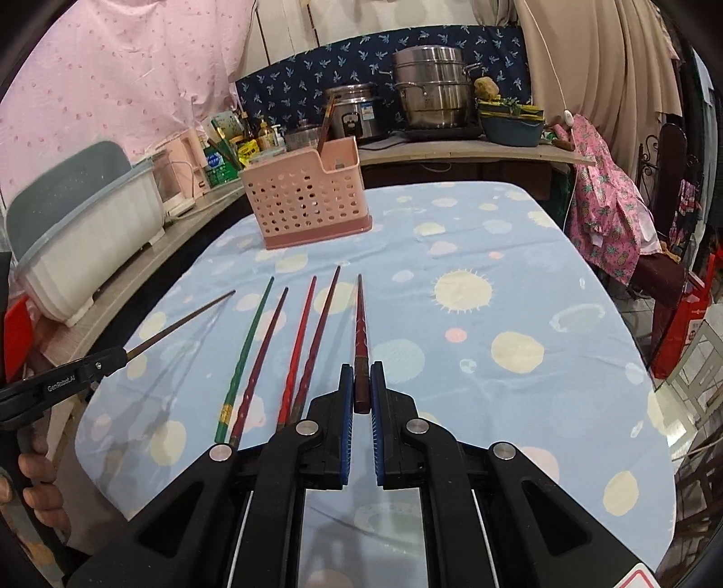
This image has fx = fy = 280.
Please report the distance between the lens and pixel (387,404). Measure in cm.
8.6 cm
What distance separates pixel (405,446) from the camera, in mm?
68 mm
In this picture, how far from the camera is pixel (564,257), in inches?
11.2 in
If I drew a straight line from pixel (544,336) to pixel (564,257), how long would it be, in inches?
5.8 in
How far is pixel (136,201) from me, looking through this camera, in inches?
16.6 in
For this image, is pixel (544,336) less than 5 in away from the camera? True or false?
false
